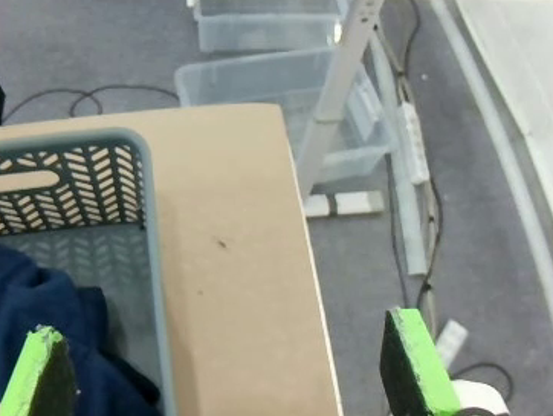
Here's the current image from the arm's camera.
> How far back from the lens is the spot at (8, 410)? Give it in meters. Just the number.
0.099
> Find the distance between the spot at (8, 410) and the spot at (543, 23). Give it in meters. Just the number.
1.689
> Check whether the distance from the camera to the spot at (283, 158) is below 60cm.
Yes
